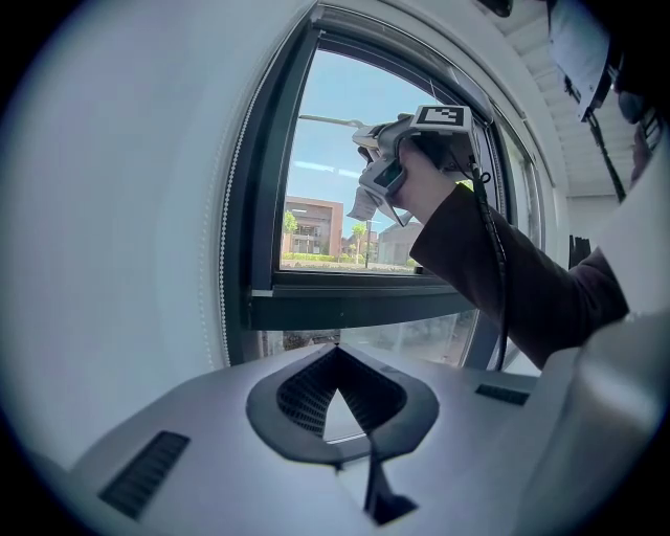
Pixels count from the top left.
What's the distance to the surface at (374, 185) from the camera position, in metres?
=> 0.166 metres.
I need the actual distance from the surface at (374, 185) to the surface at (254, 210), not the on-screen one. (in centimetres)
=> 17.5 centimetres.
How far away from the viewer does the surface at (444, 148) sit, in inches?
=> 5.7 inches.
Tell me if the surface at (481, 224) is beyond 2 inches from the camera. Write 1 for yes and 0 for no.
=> 1
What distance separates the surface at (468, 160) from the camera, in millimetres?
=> 137 millimetres.
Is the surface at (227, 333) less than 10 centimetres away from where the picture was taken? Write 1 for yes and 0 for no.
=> 0
